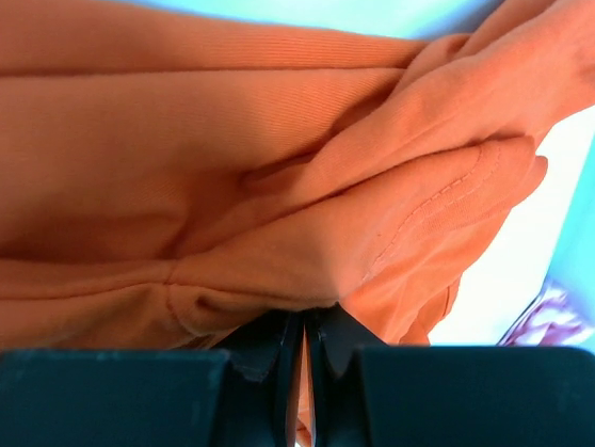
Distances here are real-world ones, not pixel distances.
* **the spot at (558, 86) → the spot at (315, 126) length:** 12.3 cm.
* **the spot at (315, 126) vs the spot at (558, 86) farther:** The spot at (558, 86).
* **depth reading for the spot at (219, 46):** 10.2 cm.
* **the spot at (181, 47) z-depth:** 9.8 cm.
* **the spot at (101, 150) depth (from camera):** 9.5 cm.
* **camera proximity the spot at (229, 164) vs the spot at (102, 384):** The spot at (102, 384).
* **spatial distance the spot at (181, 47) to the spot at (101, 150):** 3.0 cm.
